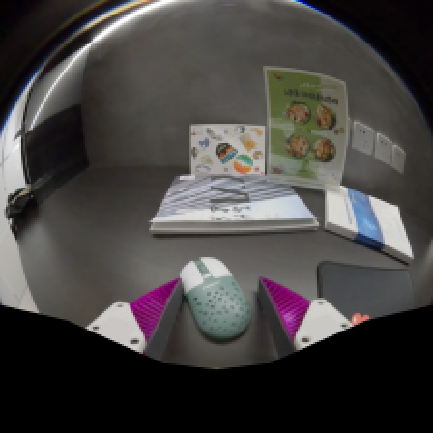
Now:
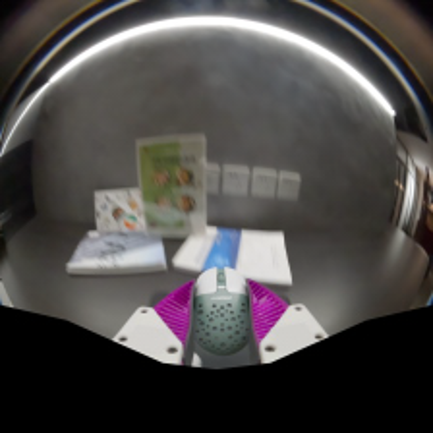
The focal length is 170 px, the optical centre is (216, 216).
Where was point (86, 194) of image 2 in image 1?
[170, 132]
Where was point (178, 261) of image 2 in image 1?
[332, 220]
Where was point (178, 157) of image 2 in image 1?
[320, 94]
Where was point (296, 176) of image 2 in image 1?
[403, 150]
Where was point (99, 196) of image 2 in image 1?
[198, 129]
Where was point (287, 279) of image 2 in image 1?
[411, 253]
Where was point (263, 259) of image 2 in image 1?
[395, 230]
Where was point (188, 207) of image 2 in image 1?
[327, 155]
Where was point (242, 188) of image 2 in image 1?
[368, 147]
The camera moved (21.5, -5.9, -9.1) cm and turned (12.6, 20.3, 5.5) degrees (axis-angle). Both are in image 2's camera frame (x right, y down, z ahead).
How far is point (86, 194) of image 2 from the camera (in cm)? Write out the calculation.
Same point in image 1: (170, 132)
Lens distortion: too large to triangulate
Depth ≈ 55.8 cm
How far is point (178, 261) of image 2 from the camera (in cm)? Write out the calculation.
Same point in image 1: (332, 220)
Lens distortion: too large to triangulate
Depth ≈ 41.2 cm
